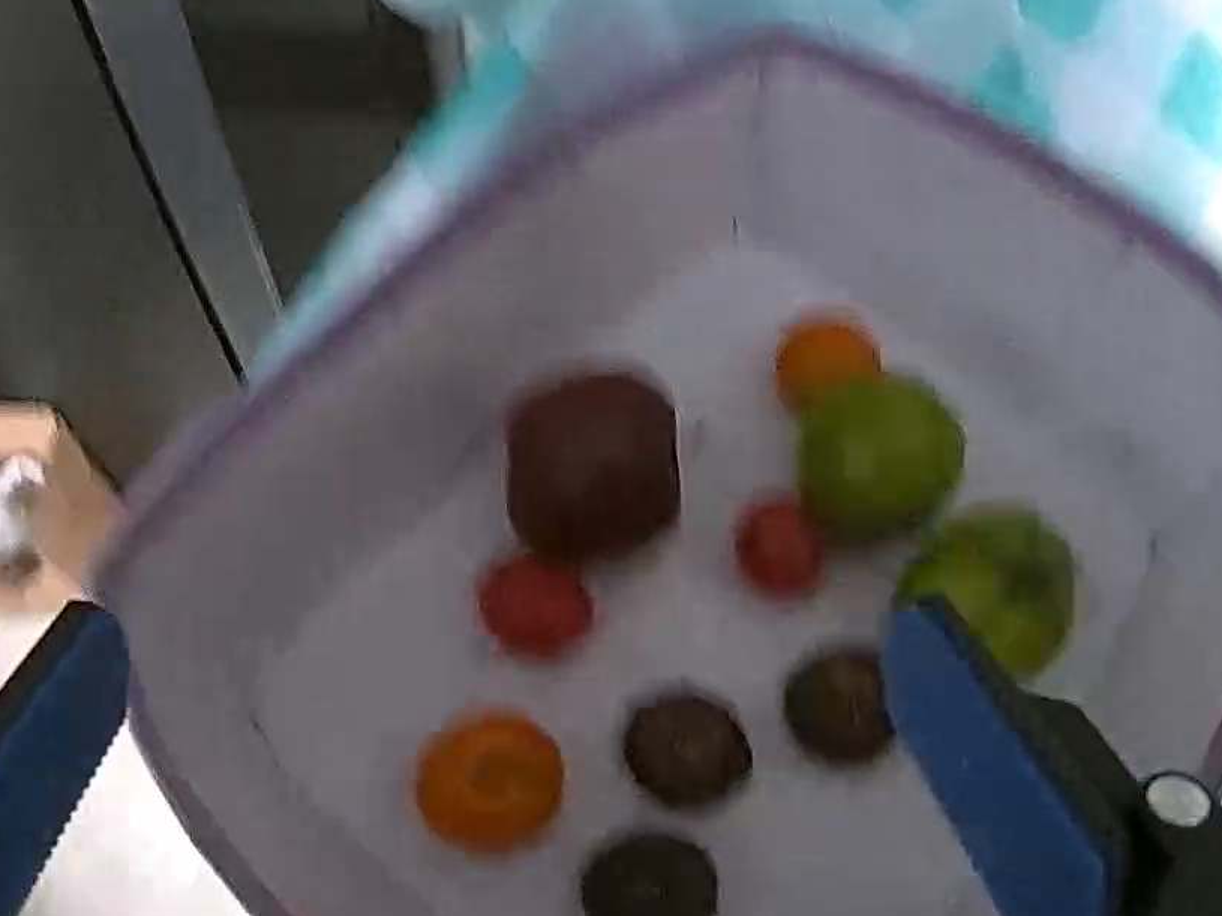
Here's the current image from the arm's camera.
**Wider than 1 cm? I mean the red fruit @ 533,606. Write 1 for yes and 0 for no.**
1

**When you look at this picture and think about how far things are from the camera, which would you say is nearer, the red fruit @ 533,606 or the orange @ 492,775?**
The orange

**Where along the depth axis is the green apple @ 1000,565, counting from the camera?**
25.9 cm

